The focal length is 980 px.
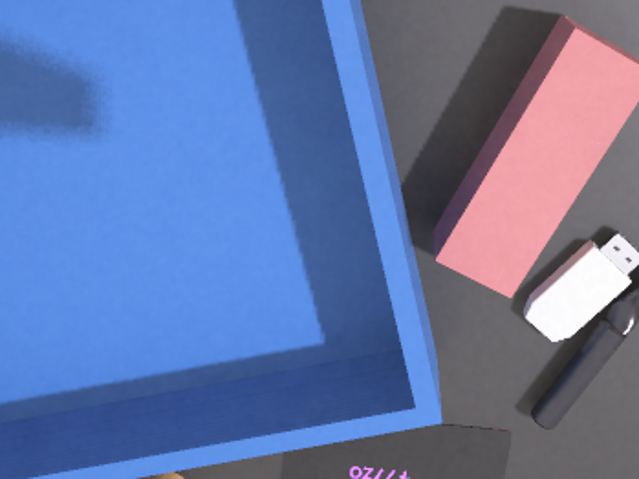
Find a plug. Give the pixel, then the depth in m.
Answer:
(583, 287), 0.336 m

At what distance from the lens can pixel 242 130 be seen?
329 millimetres

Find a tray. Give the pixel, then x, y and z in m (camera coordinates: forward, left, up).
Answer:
(105, 174), at (0.338, 0.071, 0.021)

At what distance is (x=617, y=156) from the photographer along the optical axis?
0.326 m

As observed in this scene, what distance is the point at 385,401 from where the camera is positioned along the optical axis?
324 millimetres

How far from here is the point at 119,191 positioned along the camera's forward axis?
340 mm

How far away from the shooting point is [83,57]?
0.324 metres

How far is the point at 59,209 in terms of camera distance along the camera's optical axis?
1.129 ft

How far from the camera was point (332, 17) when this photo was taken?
0.271 metres

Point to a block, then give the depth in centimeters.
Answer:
(539, 156), 30.2 centimeters

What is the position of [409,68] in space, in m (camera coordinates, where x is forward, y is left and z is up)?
(0.321, -0.029, 0.056)

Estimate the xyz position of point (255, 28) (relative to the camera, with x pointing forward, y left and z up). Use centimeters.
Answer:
(31.7, 2.0, 6.6)

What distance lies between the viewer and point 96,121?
0.332 metres
